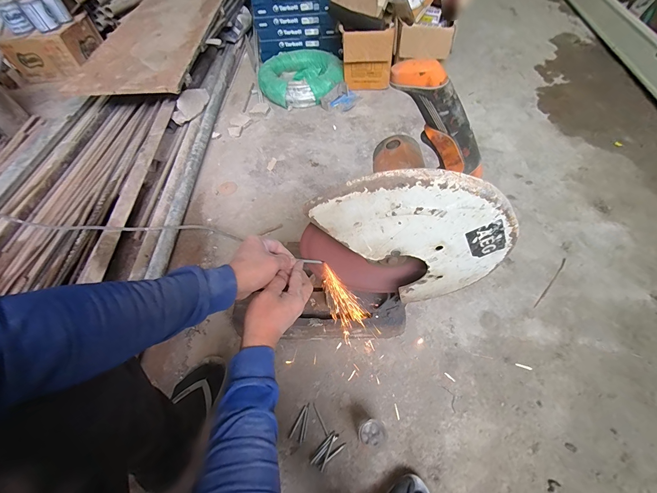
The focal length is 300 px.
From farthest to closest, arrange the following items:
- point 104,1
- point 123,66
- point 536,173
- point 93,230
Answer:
point 104,1 > point 123,66 > point 536,173 > point 93,230

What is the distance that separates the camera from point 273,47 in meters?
1.577

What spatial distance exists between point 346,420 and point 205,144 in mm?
1143

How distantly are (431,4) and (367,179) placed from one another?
4.664 ft

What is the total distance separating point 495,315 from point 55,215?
1441 millimetres

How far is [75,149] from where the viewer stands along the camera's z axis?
1162 mm

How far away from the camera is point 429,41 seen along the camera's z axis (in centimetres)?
128.6

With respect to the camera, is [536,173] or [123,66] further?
[123,66]

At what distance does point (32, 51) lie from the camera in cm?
152.1

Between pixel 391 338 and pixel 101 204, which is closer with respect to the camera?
pixel 391 338

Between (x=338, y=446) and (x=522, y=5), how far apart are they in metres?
2.685

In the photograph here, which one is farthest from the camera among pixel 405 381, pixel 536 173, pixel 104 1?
pixel 104 1

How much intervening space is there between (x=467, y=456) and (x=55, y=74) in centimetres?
250.4

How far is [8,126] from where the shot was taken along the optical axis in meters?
1.339

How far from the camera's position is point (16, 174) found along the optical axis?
1.094m

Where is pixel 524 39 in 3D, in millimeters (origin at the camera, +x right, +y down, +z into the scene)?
(1105, -1167, 1663)

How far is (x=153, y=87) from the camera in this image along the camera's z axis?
1133 mm

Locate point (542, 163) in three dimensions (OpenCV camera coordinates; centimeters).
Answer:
(80.9, -31.3, 111.5)

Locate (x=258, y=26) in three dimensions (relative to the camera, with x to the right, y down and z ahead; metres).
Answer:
(-0.355, -1.107, 1.486)

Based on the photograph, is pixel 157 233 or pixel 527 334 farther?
pixel 157 233

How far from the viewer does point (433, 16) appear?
129.6 centimetres

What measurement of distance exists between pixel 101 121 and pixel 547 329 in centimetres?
181.1

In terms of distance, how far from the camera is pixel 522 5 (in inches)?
75.75
